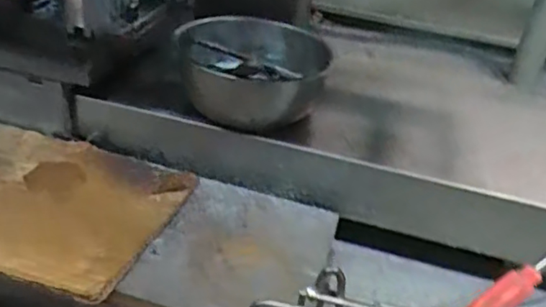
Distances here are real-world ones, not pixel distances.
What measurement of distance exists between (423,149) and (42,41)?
458mm

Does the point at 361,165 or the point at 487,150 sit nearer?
the point at 361,165

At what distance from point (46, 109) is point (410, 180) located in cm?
43.4

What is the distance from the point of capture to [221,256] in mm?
542

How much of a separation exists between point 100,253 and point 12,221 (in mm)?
100

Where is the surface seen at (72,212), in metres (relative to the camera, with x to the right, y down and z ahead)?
(-0.200, 0.059, 0.557)

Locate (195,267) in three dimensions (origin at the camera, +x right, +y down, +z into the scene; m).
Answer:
(-0.072, 0.105, 0.521)

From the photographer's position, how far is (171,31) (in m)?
0.691

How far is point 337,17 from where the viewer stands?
1.300 metres

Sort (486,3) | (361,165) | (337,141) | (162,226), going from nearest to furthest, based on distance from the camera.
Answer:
(162,226) < (361,165) < (337,141) < (486,3)

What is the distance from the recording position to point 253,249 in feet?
1.841

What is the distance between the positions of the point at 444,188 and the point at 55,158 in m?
0.430

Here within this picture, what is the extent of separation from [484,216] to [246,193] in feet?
0.846

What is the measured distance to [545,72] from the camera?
3.771ft

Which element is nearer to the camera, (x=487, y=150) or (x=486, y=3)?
(x=487, y=150)

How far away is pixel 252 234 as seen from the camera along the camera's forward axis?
580 millimetres

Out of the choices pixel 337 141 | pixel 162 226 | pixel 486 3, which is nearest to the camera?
pixel 162 226

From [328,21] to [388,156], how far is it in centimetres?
72.8

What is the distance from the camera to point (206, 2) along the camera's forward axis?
1.184 metres

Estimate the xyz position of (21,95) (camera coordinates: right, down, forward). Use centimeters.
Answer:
(-30.1, -6.9, 66.6)

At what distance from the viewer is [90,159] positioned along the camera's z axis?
643 mm

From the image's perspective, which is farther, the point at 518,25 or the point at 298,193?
the point at 518,25

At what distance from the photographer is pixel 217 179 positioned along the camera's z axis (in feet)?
2.158
